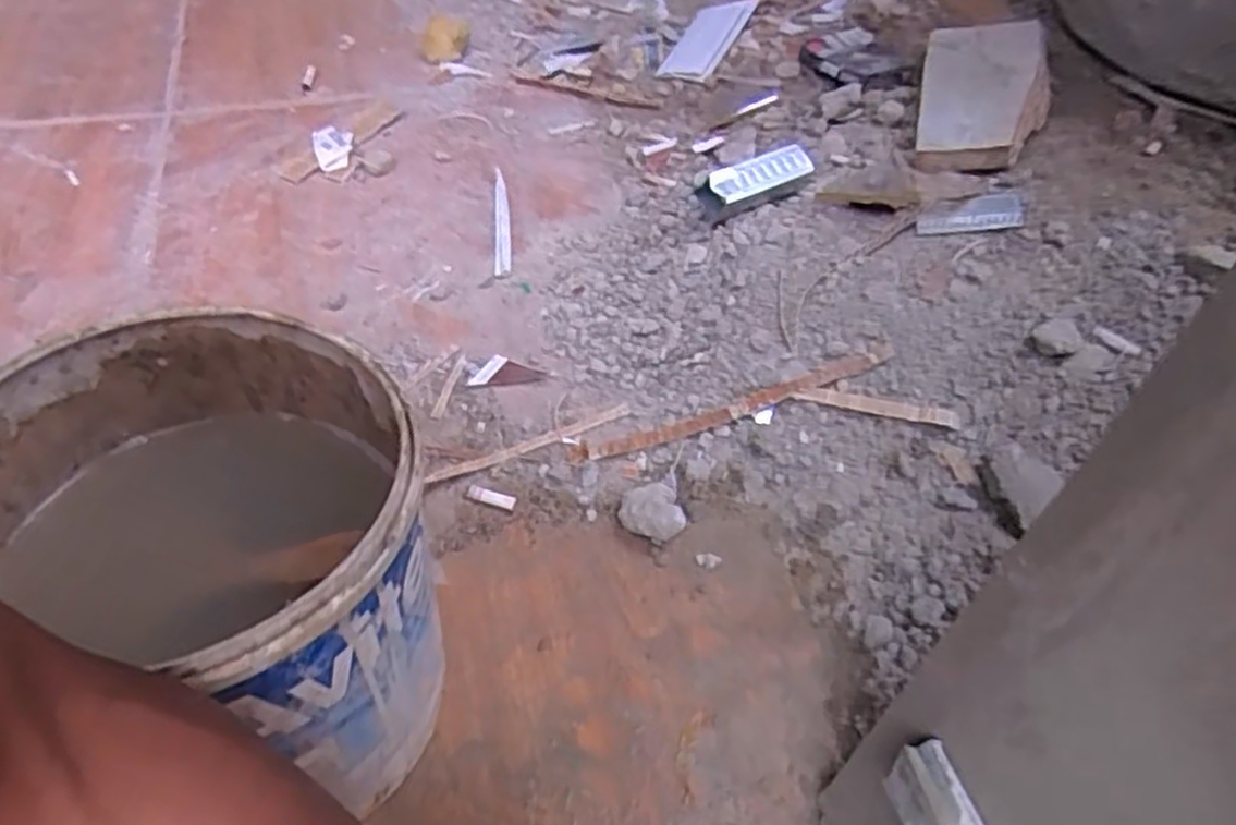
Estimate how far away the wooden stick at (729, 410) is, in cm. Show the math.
Opposite edges: (570, 451), (887, 358)
Physical size ≈ 21.9 cm
Size in the image = sqrt((887 - 570)^2 + (451 - 358)^2) = 330 px
Focal length ≈ 830 px
Depth = focal length * physical size / size in the image = 830 * 21.9 / 330 = 55.1 cm
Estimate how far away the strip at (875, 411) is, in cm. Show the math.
Opposite edges: (796, 393), (960, 422)
Physical size ≈ 10.8 cm
Size in the image = sqrt((960 - 796)^2 + (422 - 393)^2) = 167 px
Depth = focal length * physical size / size in the image = 830 * 10.8 / 167 = 53.7 cm
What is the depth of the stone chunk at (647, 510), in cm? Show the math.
Opposite edges: (616, 514), (685, 515)
Physical size ≈ 4.2 cm
Size in the image = sqrt((685 - 616)^2 + (515 - 514)^2) = 69 px
Depth = focal length * physical size / size in the image = 830 * 4.2 / 69 = 50.5 cm
